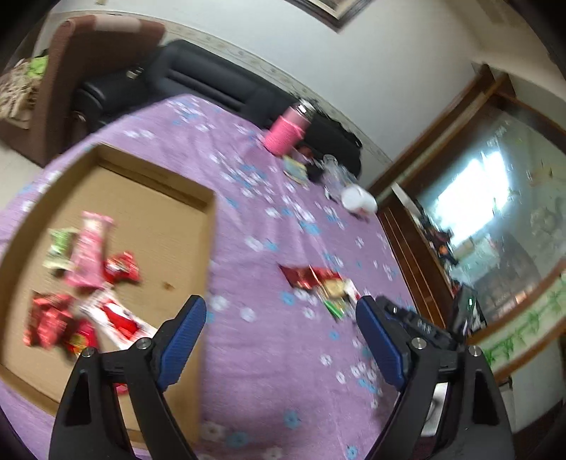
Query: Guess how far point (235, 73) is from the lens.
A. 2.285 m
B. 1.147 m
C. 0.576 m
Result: B.
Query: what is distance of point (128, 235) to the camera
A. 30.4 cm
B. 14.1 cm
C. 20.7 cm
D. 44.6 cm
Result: C.
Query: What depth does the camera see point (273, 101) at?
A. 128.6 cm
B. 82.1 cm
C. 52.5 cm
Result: A.
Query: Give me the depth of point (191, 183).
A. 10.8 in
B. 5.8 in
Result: A.
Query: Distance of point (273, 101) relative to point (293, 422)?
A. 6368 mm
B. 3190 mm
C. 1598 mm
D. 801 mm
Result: C.
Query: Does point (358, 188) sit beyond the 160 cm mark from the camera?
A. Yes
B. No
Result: B.
